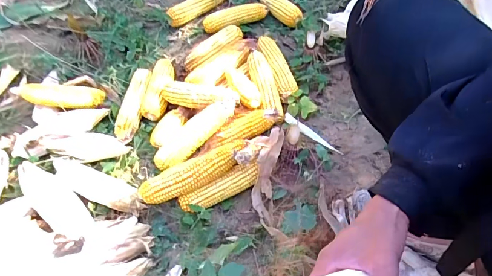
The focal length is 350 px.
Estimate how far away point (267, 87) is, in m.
0.779
